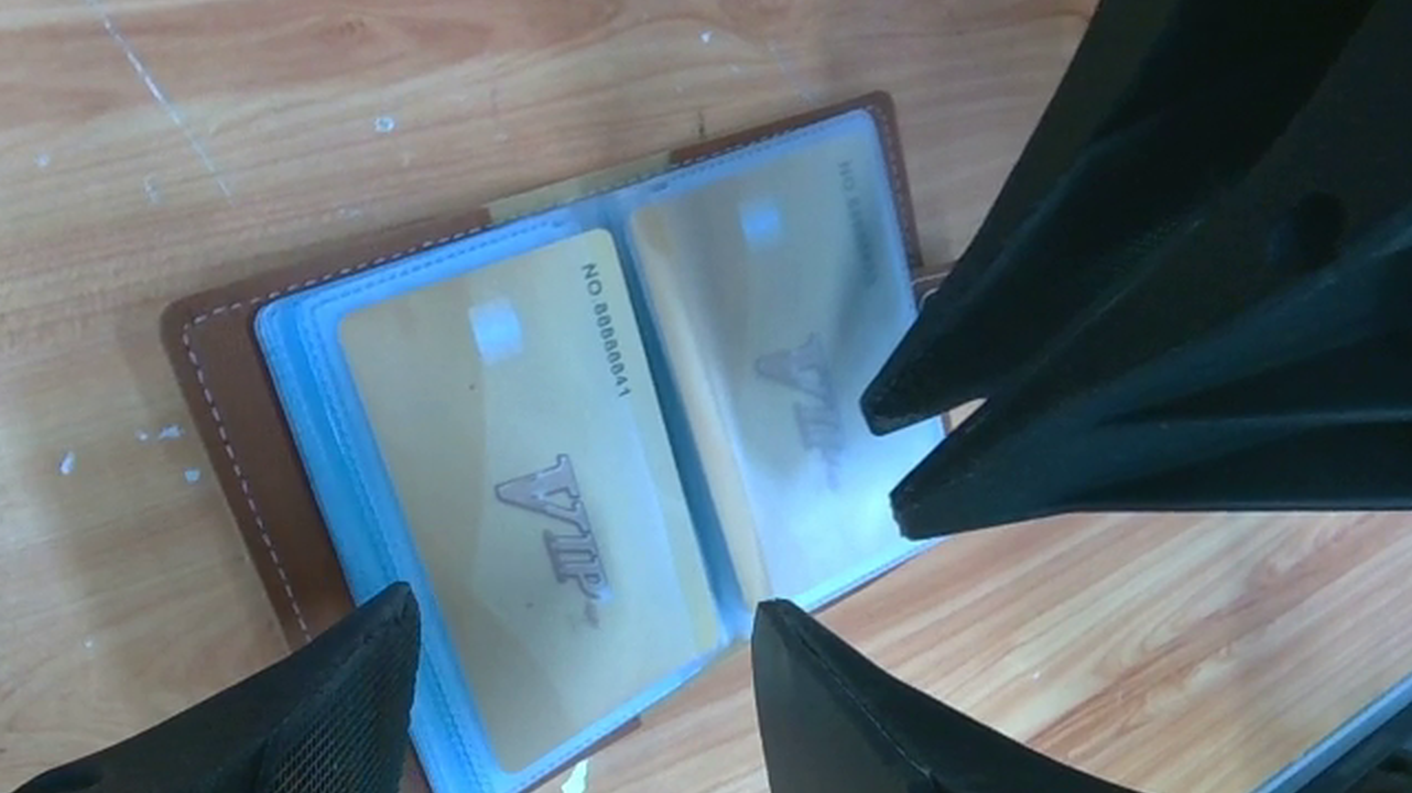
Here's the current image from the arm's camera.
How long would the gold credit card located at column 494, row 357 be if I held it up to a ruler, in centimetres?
8.3
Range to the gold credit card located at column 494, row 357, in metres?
0.159
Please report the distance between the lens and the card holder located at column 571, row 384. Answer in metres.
0.168
